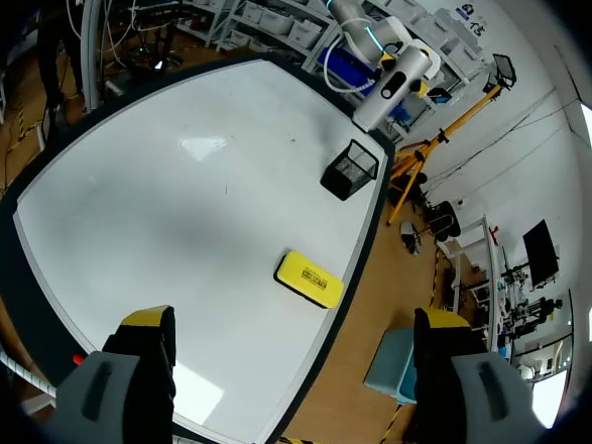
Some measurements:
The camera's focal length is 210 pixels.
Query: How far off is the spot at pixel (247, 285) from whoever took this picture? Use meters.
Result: 0.292 meters.
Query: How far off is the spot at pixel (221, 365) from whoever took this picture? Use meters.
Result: 0.223 meters.
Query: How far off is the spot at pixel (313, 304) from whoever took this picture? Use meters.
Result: 0.326 meters.
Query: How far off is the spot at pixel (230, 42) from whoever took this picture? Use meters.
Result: 1.784 meters.
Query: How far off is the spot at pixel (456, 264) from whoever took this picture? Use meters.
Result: 2.074 meters.
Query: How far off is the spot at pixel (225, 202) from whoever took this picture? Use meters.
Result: 0.329 meters.
